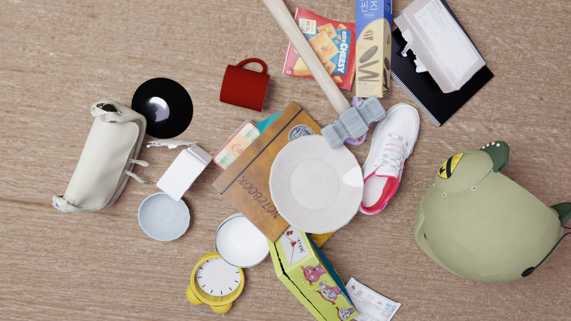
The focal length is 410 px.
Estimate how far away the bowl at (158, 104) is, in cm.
80.5
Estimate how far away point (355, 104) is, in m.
0.809
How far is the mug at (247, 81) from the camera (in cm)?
79.5
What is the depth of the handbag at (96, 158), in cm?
75.6
